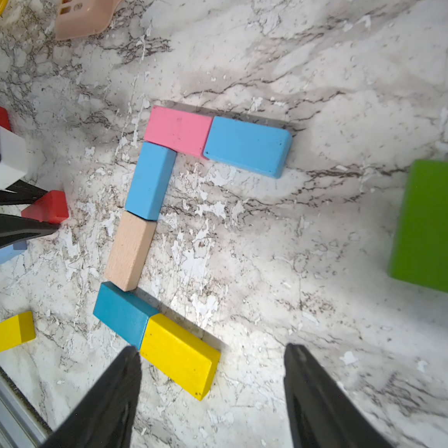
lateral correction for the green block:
right
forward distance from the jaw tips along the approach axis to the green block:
2.1 inches
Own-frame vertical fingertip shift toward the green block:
up
